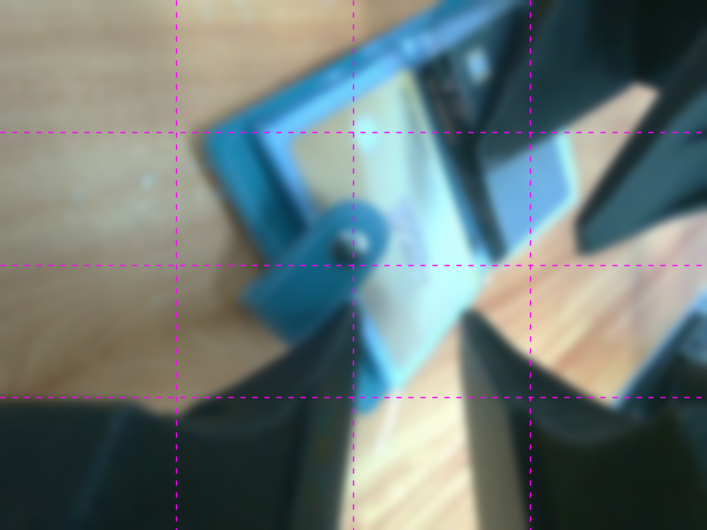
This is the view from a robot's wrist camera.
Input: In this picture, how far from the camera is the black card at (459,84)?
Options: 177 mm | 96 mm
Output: 177 mm
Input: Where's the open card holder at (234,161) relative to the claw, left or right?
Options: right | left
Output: left
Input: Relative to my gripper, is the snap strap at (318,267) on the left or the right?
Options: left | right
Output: left
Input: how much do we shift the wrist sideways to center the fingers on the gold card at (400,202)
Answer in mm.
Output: 4 mm left
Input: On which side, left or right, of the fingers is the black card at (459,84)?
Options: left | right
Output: right
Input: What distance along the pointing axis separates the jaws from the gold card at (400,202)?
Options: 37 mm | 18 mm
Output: 37 mm
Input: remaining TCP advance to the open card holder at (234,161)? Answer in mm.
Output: 18 mm
